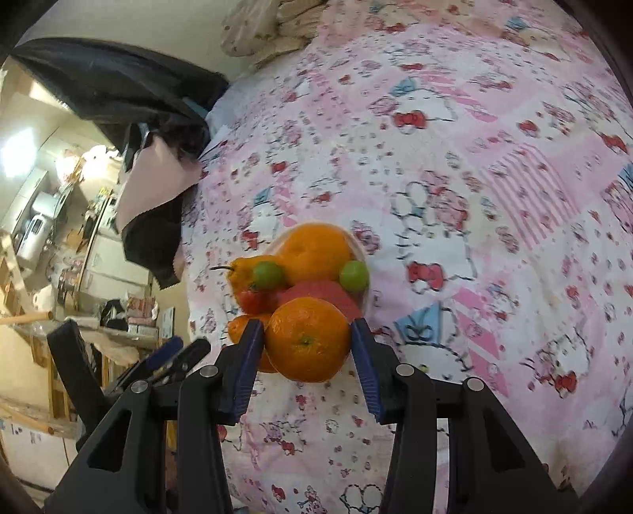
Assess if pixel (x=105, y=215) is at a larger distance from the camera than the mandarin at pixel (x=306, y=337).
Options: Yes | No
Yes
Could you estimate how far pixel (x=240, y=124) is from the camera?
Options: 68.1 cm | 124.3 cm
68.1 cm
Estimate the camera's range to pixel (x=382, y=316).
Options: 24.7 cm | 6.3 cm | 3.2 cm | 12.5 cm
24.7 cm
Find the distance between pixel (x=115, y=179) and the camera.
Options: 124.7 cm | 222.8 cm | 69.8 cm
222.8 cm
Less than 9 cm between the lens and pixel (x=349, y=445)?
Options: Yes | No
No
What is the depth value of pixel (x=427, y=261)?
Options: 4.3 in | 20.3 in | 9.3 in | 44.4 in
9.3 in
